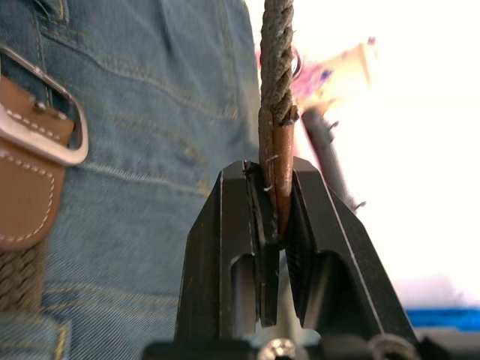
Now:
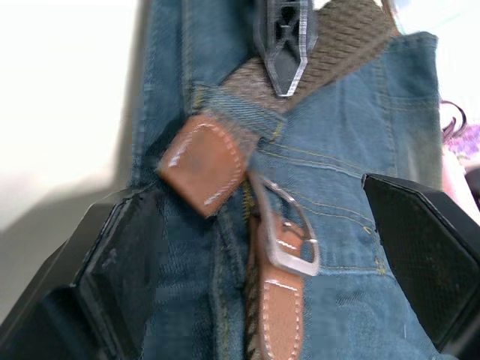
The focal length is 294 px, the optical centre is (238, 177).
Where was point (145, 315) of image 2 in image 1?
out of view
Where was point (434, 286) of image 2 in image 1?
on the gripper
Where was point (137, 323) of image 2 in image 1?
on the gripper
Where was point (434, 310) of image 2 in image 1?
on the gripper
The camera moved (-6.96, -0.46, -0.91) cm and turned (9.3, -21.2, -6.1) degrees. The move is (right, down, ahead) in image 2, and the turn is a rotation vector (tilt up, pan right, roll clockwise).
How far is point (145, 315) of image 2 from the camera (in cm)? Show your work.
Match in image 1: out of view, so can't triangulate
Depth ≈ 7.4 cm
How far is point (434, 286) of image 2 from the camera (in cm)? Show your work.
Match in image 1: it moves with the camera, so can't triangulate
Depth ≈ 6.7 cm
